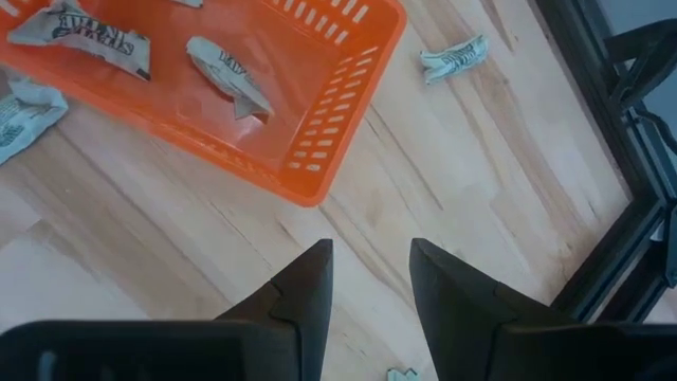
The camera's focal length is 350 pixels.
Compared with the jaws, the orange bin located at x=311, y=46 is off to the left.
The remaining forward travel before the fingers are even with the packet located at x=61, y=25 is 7.1 cm.
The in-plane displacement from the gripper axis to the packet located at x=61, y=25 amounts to 13.3 cm to the left and 7.2 cm up.
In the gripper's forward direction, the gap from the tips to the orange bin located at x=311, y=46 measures 13.5 cm.
